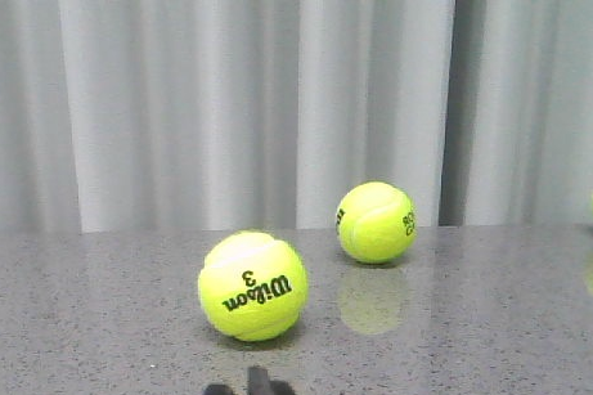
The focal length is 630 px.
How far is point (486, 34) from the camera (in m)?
0.599
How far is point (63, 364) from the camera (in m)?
0.366
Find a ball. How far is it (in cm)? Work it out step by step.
Position in the image: (252, 283)
Opposite edges: (252, 230), (252, 340)
Apparent size = 340 − 230 = 110 px
Real size ≈ 6.6 cm
Distance = focal length × real size / apparent size = 630 × 6.6 / 110 = 37.8 cm
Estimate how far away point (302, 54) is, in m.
0.603
